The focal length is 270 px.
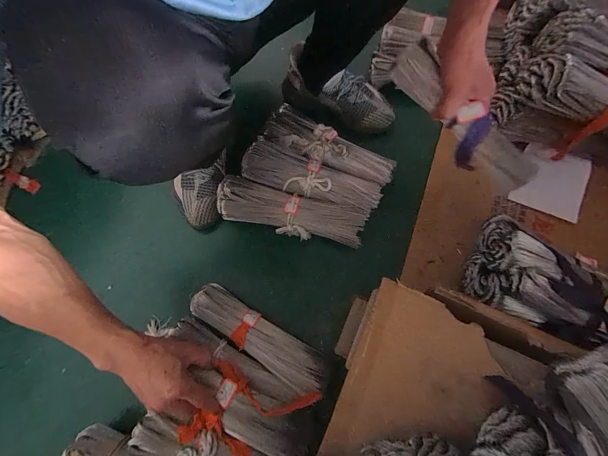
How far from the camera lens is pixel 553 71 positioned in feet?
1.50

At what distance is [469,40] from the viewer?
33.0cm

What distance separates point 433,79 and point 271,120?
11.37 inches

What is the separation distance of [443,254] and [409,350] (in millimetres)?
265

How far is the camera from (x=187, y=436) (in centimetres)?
38.7

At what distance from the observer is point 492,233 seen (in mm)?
468

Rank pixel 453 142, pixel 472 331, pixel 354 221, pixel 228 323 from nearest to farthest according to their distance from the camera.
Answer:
pixel 472 331 < pixel 228 323 < pixel 354 221 < pixel 453 142

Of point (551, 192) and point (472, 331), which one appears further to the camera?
point (551, 192)

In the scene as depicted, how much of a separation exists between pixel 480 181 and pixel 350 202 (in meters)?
0.27

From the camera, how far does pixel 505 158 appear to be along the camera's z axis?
0.39 meters

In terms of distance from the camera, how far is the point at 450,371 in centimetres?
29.3

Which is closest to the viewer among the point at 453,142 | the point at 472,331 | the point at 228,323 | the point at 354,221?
the point at 472,331

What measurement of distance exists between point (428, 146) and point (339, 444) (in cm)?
53.4

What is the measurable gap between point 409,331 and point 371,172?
29.8 cm

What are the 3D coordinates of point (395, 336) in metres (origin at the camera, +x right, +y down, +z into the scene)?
(0.104, 0.123, 0.303)

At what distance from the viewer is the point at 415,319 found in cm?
31.4

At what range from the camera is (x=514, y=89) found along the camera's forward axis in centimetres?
52.2

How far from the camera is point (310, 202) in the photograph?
50.1 centimetres

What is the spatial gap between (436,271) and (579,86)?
388 millimetres

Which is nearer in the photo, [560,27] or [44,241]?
[44,241]

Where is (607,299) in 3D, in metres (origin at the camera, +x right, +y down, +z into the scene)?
(0.421, 0.099, 0.371)

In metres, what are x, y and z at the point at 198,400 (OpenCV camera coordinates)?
(-0.140, 0.229, 0.355)
